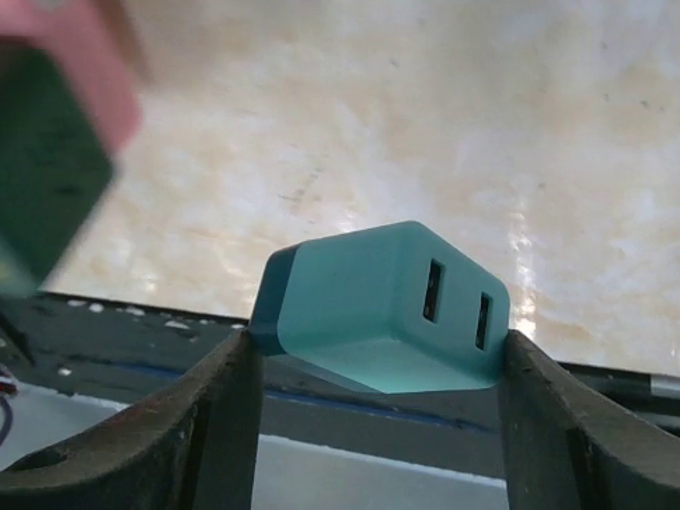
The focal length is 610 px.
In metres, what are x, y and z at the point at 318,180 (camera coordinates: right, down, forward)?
(-0.008, -0.033, 0.266)

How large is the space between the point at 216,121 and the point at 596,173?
0.157 metres

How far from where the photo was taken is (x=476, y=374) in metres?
0.126

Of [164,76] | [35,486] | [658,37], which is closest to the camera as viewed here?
[35,486]

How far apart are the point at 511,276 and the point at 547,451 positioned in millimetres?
177

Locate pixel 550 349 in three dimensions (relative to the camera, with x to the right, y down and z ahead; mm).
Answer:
(103, 46, 287)

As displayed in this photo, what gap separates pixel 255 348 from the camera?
0.129 meters

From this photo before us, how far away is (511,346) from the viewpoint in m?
0.127

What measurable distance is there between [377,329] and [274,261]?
0.112ft

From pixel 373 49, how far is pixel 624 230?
4.63 inches

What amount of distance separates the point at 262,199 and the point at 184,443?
20.8cm

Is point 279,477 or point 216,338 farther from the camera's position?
point 279,477

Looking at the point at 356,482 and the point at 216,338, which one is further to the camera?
the point at 356,482

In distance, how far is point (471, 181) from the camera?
237 mm

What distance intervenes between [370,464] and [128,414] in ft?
1.151

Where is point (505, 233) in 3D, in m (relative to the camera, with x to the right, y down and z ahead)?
(0.069, -0.009, 0.248)

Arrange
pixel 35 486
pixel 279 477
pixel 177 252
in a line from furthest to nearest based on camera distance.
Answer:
1. pixel 279 477
2. pixel 177 252
3. pixel 35 486

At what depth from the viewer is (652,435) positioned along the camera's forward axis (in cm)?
8.1

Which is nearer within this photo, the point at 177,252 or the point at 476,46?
the point at 476,46

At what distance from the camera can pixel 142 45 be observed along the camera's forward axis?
9.85 inches

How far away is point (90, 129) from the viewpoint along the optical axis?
0.697 feet

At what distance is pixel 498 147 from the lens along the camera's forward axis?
0.222 m

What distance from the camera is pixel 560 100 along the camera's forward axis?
200 millimetres
